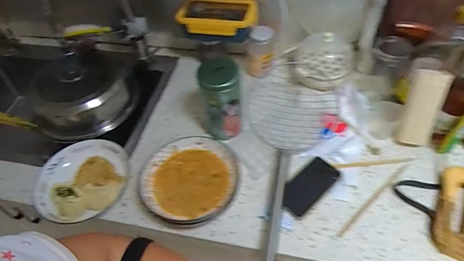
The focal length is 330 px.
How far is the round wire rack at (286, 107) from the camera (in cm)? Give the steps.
Edge pixels: (250, 89), (322, 138)
Physical size ≈ 20.8 cm
Apparent size = sqrt((322 - 250)^2 + (138 - 89)^2) = 87 px
Depth = focal length * physical size / apparent size = 330 * 20.8 / 87 = 78.9 cm
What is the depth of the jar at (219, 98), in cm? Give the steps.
Edge pixels: (216, 56), (225, 140)
Physical size ≈ 19.0 cm
Apparent size = sqrt((225 - 216)^2 + (140 - 56)^2) = 84 px
Depth = focal length * physical size / apparent size = 330 * 19.0 / 84 = 74.6 cm
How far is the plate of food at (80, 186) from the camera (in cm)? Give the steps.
Edge pixels: (36, 181), (127, 181)
Physical size ≈ 19.7 cm
Apparent size = 127 - 36 = 91 px
Depth = focal length * physical size / apparent size = 330 * 19.7 / 91 = 71.4 cm
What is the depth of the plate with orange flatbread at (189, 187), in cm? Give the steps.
Edge pixels: (137, 181), (240, 181)
Physical size ≈ 21.7 cm
Apparent size = 240 - 137 = 103 px
Depth = focal length * physical size / apparent size = 330 * 21.7 / 103 = 69.5 cm
